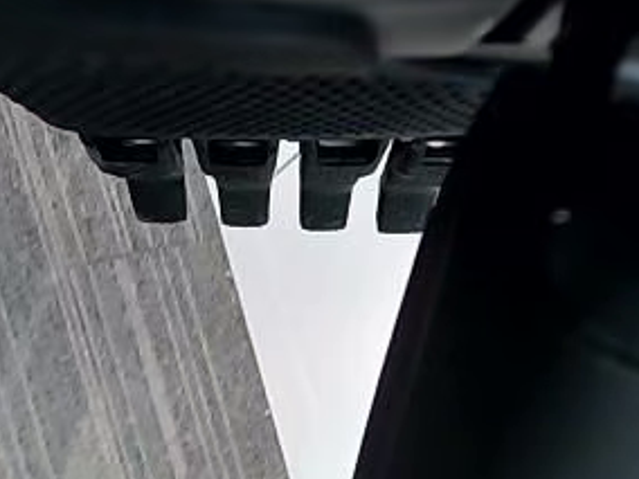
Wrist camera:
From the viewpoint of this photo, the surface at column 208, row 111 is 8.1 centimetres away.
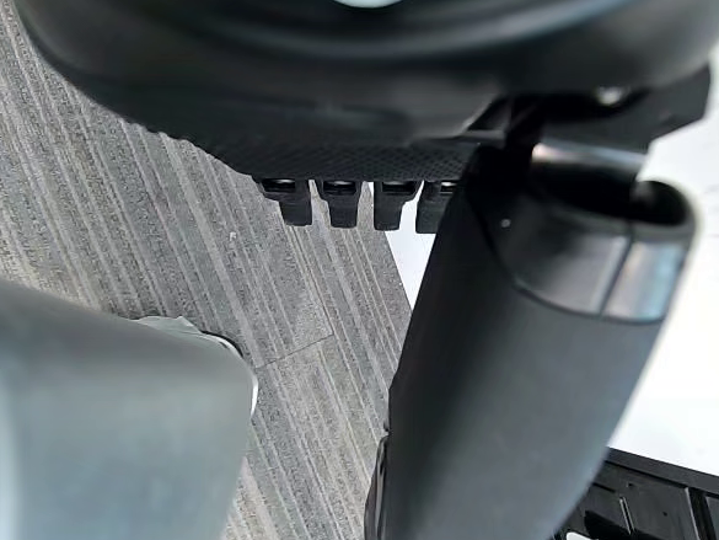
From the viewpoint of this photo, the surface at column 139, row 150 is 50.0 centimetres away.
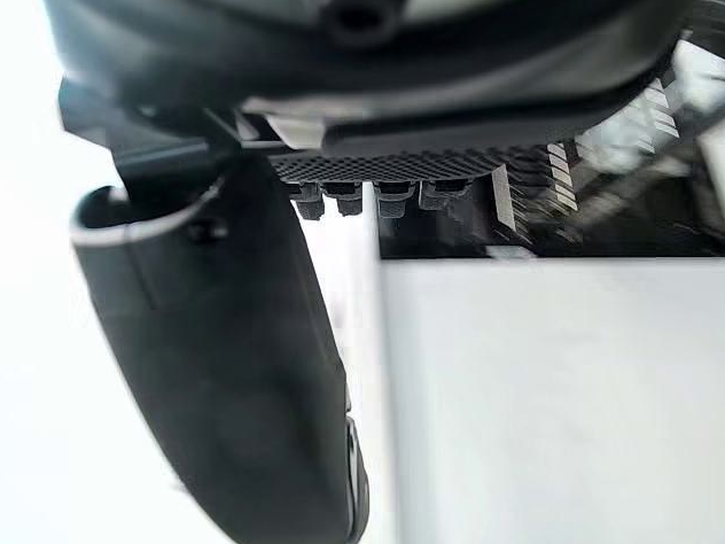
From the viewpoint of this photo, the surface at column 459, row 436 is 41.7 centimetres away.
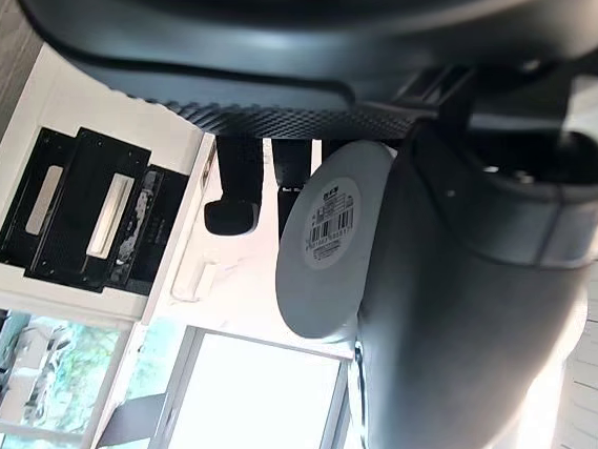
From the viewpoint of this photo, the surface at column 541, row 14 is 3.9 centimetres away.
